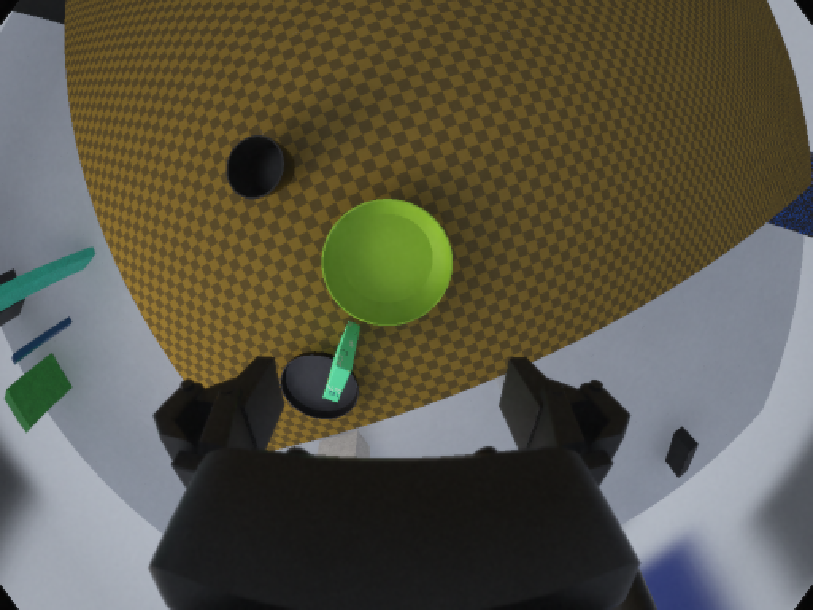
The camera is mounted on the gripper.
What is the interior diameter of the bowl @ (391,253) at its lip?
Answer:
11.6 cm.
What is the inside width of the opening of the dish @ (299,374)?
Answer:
9.2 cm.
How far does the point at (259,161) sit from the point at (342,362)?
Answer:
21.0 cm.
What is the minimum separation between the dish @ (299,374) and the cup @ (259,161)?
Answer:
17.2 cm.
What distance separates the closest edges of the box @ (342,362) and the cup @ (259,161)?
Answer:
14.9 cm.
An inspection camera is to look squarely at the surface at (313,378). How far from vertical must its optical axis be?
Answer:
0 degrees.
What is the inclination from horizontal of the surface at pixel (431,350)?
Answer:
0 degrees.
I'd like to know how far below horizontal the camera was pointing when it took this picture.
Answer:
68 degrees.
